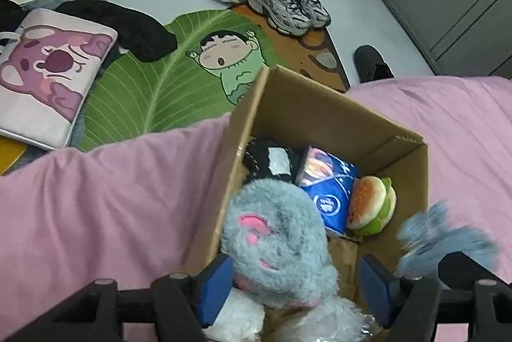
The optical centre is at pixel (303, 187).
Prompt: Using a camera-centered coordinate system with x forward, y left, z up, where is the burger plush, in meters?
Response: (0.278, -0.063, -0.018)

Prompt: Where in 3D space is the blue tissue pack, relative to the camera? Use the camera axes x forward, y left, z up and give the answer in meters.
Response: (0.299, -0.025, 0.003)

